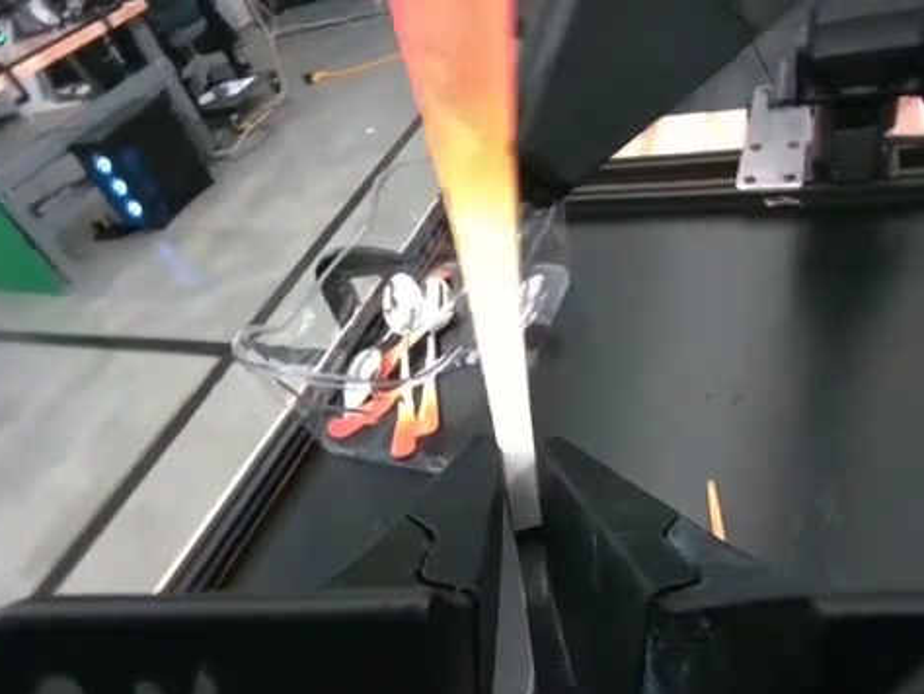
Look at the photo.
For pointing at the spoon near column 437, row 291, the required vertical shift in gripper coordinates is down.
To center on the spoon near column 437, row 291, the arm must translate left.
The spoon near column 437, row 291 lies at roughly 54.3 centimetres from the camera.
